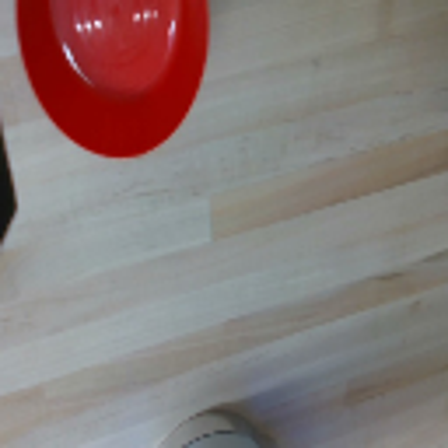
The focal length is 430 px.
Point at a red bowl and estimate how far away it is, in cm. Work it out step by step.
Position in the image: (113, 71)
Edge pixels: (29, 78), (201, 78)
Size in pixels = 201 − 29 = 172 px
True size ≈ 10.9 cm
Depth = focal length × true size / size in pixels = 430 × 10.9 / 172 = 27.2 cm
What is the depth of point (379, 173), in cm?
38.3
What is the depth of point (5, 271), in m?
0.334
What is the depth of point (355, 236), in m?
0.401
